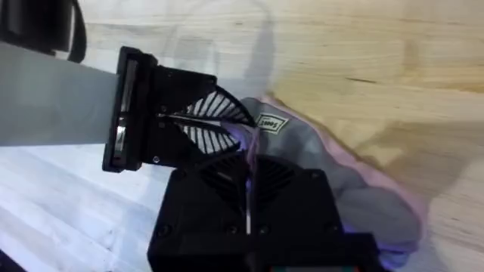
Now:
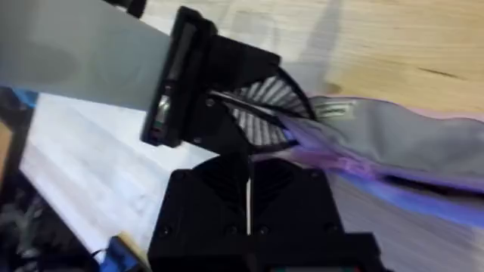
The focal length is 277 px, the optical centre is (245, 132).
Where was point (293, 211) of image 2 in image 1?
on the gripper
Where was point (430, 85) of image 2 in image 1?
[356, 90]
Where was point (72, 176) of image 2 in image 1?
[33, 223]
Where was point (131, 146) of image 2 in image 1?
[93, 182]
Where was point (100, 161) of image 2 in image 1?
[61, 202]
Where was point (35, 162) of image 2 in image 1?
out of view
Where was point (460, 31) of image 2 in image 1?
[371, 43]
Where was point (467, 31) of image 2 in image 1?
[377, 42]
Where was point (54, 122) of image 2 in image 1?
[6, 168]
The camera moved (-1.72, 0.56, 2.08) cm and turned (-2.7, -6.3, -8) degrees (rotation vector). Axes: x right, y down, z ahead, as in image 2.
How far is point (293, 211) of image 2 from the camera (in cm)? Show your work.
Same point in image 1: it moves with the camera, so can't triangulate
Estimated depth ≈ 11.9 cm
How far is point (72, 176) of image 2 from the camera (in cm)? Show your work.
Same point in image 1: (33, 223)
Lens distortion: small
Without the rotation = (33, 223) rotated by (2.7, 6.3, 8) degrees = (71, 177)
Shift in x = 71 - 72 = -1 px, too small to triangulate
Estimated depth ≈ 56.9 cm
